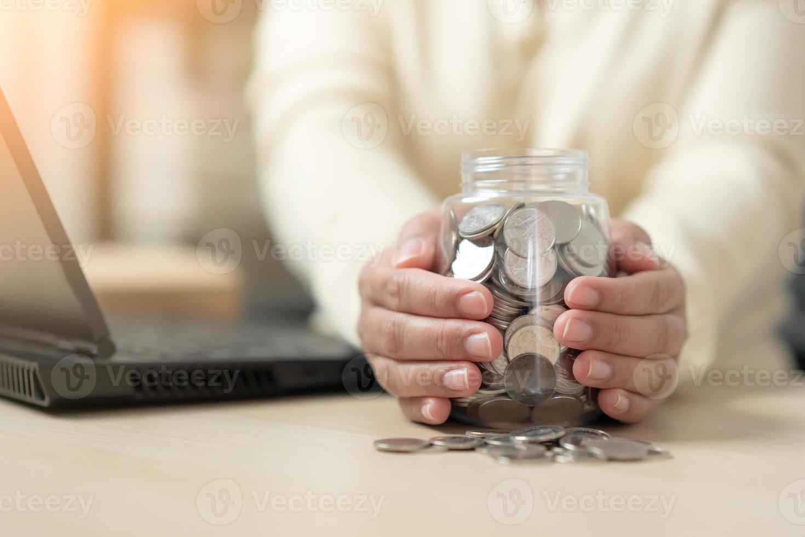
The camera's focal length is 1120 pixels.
- What's the length of the vector from the silver coin at pixel (616, 449) to the pile of coins on table at pixel (534, 444) (millimetres)?
- 33 mm
- What's the length of the vector from the coin inside jar at pixel (529, 379) to the glass jar at pixel (525, 277) (millimetres)?
- 43 mm
- Along whichever side is longest, how long is the pile of coins on table at pixel (534, 444) (millimetres)?
- 122 mm
